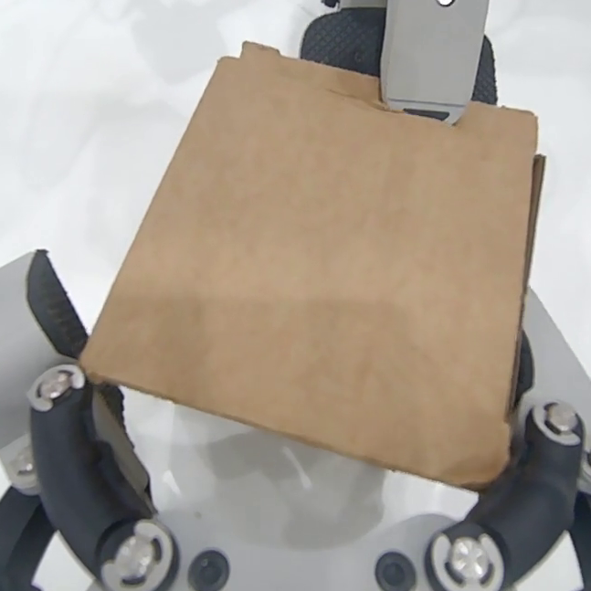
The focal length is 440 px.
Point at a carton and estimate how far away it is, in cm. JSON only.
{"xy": [335, 289], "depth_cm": 8.8}
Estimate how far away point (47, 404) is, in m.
0.075
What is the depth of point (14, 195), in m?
0.178
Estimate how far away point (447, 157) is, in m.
0.101
